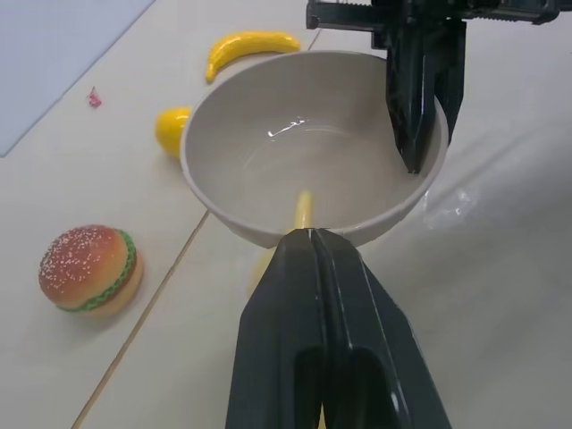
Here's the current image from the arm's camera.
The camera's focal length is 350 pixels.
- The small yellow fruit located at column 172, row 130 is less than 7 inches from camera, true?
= No
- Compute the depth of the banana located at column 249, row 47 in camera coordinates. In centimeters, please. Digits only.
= 51.5
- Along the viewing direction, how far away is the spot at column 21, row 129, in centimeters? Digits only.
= 54.2
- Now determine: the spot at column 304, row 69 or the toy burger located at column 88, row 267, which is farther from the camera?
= toy burger located at column 88, row 267
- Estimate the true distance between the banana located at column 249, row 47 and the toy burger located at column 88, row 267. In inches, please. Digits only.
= 15.2
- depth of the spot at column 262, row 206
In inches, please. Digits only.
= 7.1
